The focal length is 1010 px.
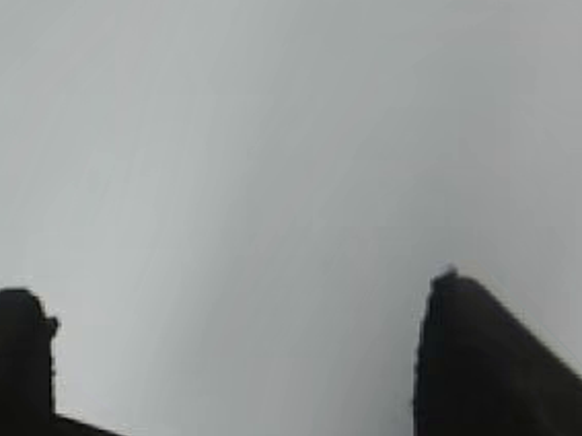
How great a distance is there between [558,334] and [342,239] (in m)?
0.079

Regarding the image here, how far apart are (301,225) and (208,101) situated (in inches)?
2.15

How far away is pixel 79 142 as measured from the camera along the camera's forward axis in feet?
1.149

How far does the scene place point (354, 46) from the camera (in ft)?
1.179

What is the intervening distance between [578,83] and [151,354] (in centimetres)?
17.7

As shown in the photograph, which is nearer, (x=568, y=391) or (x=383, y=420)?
(x=568, y=391)

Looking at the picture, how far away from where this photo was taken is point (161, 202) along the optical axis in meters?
0.349

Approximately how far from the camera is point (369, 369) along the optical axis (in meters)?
0.344

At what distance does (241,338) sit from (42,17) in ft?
0.441

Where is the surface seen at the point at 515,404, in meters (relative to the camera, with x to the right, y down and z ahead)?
(0.020, 0.016, 0.092)

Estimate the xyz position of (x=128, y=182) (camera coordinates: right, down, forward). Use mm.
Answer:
(-57, -13, 349)

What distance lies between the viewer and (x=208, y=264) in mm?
347

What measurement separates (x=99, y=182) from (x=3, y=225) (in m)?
0.036

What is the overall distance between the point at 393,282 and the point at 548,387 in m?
0.253

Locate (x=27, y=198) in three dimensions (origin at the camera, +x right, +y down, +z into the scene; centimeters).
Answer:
(-9.1, -0.7, 34.7)

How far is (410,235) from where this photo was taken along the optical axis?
0.351 m

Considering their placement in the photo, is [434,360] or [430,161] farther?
[430,161]

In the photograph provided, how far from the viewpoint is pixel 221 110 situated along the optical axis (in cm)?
35.4

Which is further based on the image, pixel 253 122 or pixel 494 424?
pixel 253 122

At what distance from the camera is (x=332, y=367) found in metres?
0.343

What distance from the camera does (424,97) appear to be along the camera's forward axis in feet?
1.174
